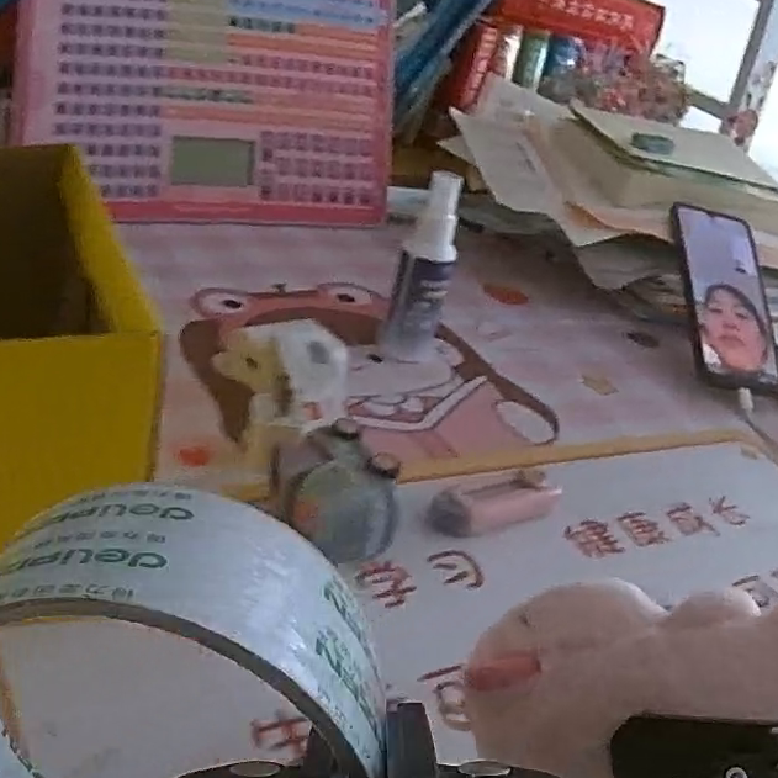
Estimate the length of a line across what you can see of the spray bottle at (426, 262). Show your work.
Physical size ≈ 11.8 cm
Endpoints: (402, 358), (450, 173)
Size in the image = √((450 - 402)² + (358 - 173)²) = 191 px
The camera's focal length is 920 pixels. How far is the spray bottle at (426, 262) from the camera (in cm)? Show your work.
Depth = focal length · physical size / size in the image = 920 · 11.8 / 191 = 56.8 cm
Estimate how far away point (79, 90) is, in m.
0.610
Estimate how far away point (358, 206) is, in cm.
74.5
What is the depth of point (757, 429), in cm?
61.5
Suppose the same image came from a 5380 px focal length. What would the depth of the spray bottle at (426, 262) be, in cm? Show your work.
Depth = focal length · physical size / size in the image = 5380 · 11.8 / 191 = 332.4 cm
